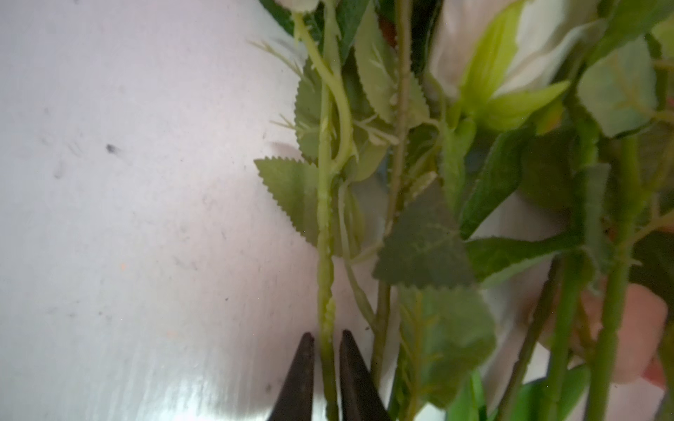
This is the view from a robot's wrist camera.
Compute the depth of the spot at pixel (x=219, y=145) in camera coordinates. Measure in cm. 9.6 centimeters.
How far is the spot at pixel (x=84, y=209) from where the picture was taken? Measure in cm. 8.8 centimeters.
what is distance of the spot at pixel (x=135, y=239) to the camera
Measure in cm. 9.0 centimeters.
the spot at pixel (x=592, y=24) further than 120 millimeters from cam No.
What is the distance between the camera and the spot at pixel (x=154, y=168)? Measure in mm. 92 millimeters.
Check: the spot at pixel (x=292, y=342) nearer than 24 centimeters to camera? Yes.
